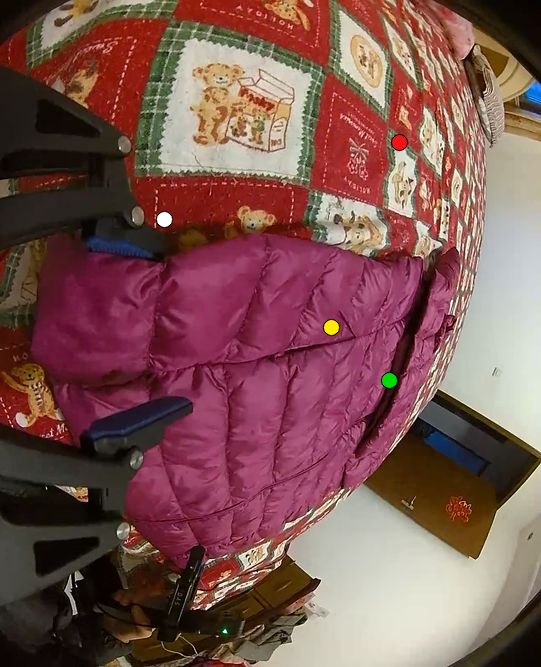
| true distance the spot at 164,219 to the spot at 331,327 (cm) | 12.0 |
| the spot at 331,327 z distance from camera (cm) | 16.4 |
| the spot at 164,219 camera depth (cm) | 9.6 |
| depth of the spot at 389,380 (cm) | 27.1 |
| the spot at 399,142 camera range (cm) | 15.4 |
